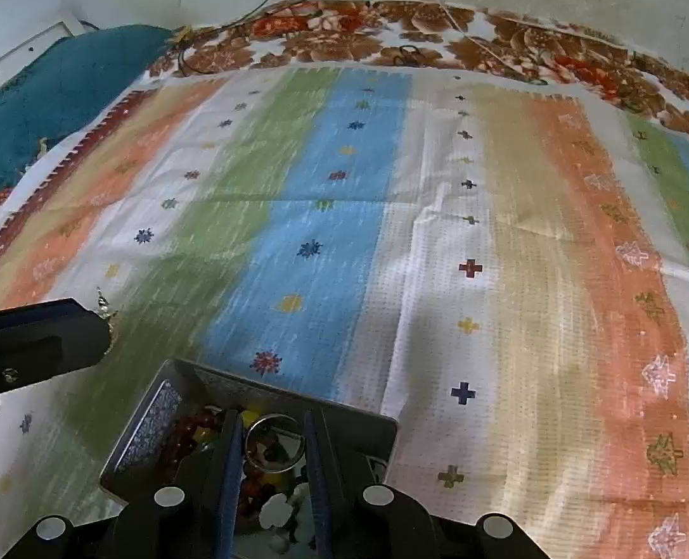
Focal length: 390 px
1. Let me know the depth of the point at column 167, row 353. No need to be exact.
It's roughly 28 cm from the lens.
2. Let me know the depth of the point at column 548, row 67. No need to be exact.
It's roughly 61 cm from the lens.
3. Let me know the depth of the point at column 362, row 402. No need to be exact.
It's roughly 25 cm from the lens.
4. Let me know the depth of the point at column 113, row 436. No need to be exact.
It's roughly 23 cm from the lens.
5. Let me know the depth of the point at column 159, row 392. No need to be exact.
It's roughly 20 cm from the lens.
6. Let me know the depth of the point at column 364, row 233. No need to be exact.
It's roughly 35 cm from the lens.
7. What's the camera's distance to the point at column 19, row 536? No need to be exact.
Close to 16 cm.
